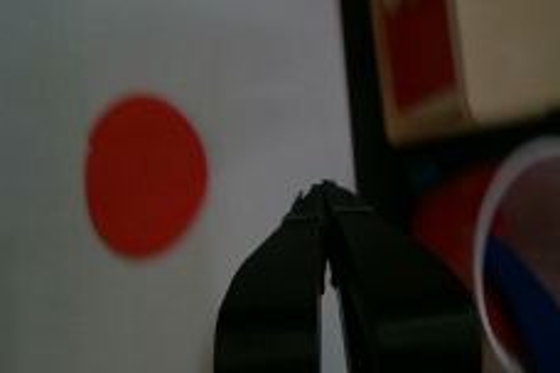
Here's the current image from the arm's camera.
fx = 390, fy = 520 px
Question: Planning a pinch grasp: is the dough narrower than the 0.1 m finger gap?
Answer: yes

